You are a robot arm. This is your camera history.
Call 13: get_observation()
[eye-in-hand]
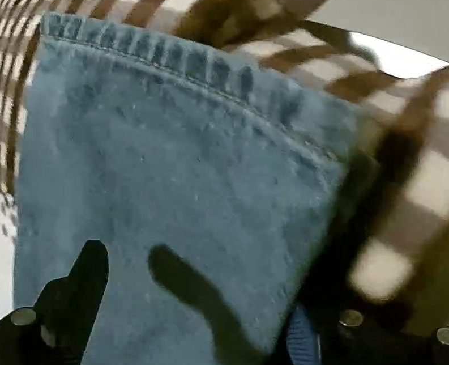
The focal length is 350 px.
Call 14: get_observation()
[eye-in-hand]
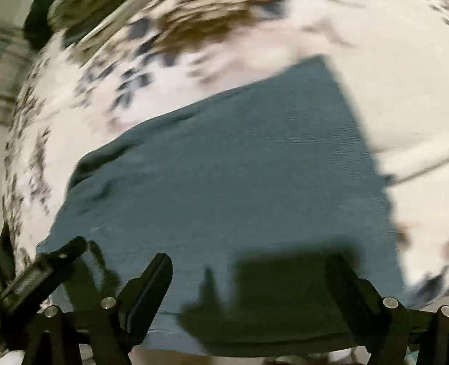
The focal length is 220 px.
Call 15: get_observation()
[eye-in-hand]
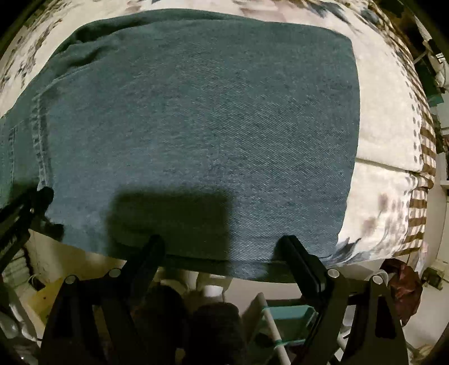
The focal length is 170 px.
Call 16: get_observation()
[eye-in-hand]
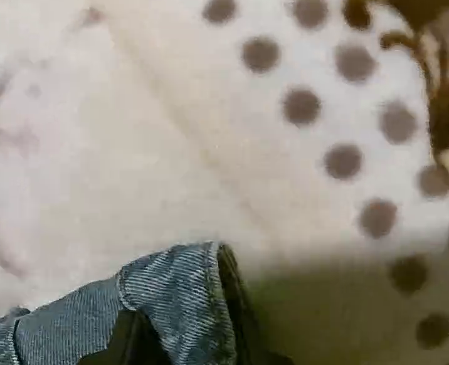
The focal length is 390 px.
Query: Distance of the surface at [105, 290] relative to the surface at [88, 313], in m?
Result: 0.011 m
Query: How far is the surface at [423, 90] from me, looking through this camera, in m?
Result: 0.107 m
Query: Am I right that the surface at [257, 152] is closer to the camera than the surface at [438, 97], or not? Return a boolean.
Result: false
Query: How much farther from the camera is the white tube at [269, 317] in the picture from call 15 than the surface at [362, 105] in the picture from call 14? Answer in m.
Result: 0.522 m
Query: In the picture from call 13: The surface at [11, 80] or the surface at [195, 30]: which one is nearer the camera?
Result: the surface at [195, 30]
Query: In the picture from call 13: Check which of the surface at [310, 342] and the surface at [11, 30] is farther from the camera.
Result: the surface at [11, 30]
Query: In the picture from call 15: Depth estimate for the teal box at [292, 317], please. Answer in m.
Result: 0.738 m
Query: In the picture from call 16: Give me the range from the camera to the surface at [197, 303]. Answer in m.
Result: 0.109 m
